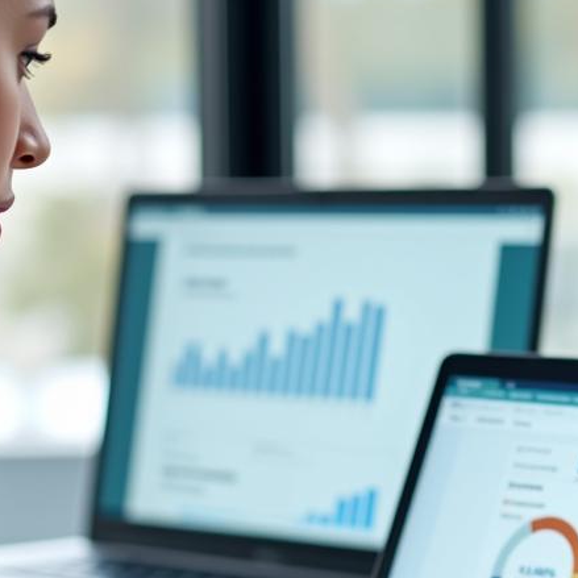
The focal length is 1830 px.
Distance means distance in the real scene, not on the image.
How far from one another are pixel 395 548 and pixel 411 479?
48 millimetres

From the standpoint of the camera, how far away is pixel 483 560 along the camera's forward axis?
1.17 metres

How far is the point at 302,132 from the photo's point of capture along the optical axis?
2.92 meters

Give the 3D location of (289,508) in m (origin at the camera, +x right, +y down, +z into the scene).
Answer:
(0.00, 0.21, 1.74)

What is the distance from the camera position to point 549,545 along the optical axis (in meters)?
1.14

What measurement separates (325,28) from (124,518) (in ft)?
4.22

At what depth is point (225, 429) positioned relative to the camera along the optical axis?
1.81 metres

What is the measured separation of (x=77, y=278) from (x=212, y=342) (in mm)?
1939

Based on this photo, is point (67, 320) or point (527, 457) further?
point (67, 320)

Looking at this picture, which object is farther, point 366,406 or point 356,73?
point 356,73

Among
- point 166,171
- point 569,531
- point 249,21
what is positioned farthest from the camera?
point 166,171

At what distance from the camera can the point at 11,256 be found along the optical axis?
3.72m

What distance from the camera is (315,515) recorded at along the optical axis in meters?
1.72

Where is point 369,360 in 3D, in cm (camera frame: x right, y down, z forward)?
(7, 7, 170)

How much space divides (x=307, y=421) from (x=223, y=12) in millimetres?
1275

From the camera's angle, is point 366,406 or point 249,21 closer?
point 366,406

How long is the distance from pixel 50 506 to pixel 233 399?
189 centimetres

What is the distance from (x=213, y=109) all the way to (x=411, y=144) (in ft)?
1.04

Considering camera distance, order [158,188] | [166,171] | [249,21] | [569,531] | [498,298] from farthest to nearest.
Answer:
[166,171] → [249,21] → [158,188] → [498,298] → [569,531]

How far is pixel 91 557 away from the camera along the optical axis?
1890mm

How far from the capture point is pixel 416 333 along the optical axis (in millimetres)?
1668

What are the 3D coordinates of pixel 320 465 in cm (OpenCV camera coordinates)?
(3, 17, 172)

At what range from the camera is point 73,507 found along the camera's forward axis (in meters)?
3.68
